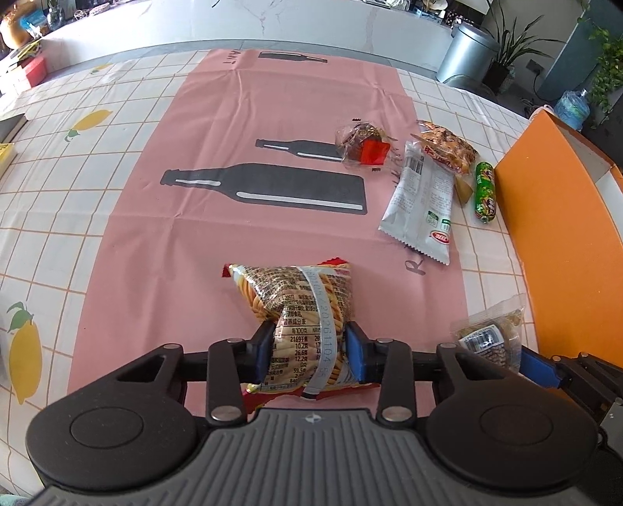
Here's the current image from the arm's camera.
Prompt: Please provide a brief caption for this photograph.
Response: Robotic gripper handling a packaged item on a table

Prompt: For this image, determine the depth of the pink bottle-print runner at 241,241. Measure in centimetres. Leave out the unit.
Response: 20.6

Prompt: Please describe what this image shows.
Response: The image shows a black gripper at a packaged snack on a table covered with a pink, bottle-printed cloth, with several other packaged items and an orange box to the right.

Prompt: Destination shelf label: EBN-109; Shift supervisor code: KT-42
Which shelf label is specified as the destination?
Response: The destination shelf label is EBN-109.

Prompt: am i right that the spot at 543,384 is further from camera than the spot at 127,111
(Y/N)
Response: N

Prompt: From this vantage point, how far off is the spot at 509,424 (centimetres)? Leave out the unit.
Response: 4.7

